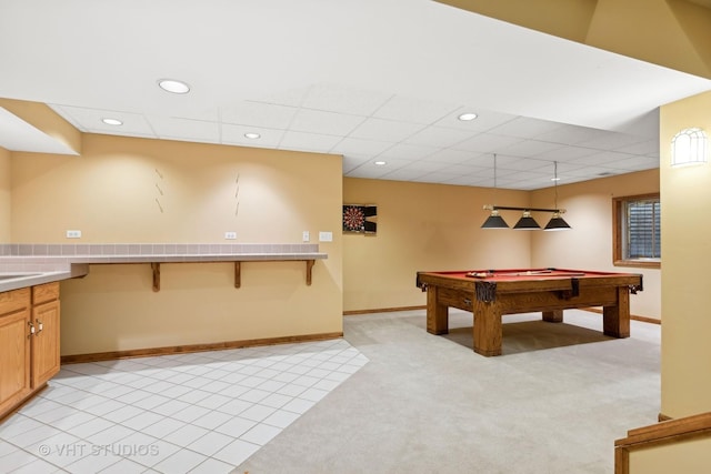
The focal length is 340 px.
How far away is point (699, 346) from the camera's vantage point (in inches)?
91.3

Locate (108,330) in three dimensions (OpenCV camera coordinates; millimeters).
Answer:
(-2753, 1039, 3832)

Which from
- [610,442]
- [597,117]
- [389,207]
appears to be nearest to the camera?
[610,442]

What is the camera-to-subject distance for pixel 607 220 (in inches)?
249

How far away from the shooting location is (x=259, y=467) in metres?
1.96

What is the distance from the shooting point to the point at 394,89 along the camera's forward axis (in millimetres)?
2270

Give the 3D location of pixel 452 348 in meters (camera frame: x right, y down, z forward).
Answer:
(1.21, 1.38, 4.29)

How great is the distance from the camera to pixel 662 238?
2.53m

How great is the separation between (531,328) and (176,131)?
220 inches

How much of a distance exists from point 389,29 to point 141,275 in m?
3.78

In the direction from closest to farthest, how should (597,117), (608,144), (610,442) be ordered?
(610,442) < (597,117) < (608,144)

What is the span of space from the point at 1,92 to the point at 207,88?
52.4 inches

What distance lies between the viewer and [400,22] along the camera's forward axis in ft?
5.20

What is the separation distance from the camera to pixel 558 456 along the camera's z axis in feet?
6.74

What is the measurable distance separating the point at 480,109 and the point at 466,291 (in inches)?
84.8

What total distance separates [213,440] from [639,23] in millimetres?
3570

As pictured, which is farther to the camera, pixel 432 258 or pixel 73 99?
pixel 432 258

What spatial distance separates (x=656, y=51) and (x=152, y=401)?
165 inches

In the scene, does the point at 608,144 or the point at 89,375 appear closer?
the point at 89,375

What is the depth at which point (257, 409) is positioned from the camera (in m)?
2.67

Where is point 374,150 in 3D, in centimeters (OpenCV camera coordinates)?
(26, -114, 454)

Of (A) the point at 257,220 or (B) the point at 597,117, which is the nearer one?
(B) the point at 597,117

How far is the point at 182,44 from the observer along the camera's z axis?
5.90 feet
